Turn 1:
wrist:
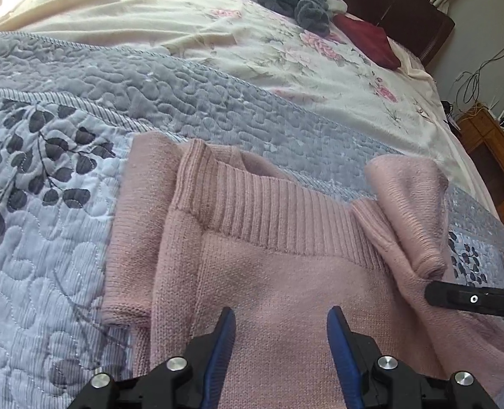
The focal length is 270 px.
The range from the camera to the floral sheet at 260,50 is 50 centimeters.
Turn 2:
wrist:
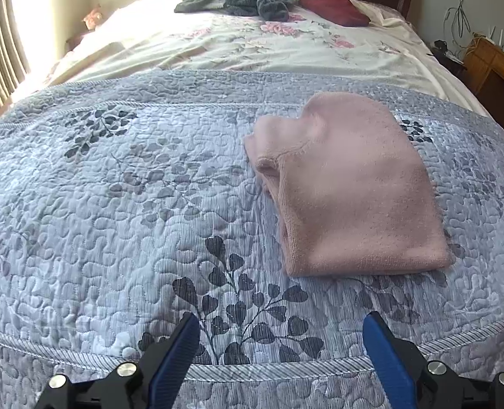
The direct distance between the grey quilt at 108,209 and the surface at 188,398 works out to 26 centimeters.
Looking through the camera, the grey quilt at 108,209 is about 33 centimeters away.
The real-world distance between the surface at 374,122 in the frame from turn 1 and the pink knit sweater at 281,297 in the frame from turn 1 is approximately 47 centimeters.
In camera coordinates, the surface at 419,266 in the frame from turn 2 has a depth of 26 centimeters.
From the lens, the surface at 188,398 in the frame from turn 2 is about 20 centimeters away.
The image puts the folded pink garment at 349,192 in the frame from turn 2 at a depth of 30 centimeters.
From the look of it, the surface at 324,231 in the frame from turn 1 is 24 centimeters from the camera.
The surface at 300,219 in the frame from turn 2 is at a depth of 28 centimeters.
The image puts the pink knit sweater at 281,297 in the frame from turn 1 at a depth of 19 centimeters.
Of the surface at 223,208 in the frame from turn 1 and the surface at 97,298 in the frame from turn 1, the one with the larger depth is the surface at 223,208 in the frame from turn 1.
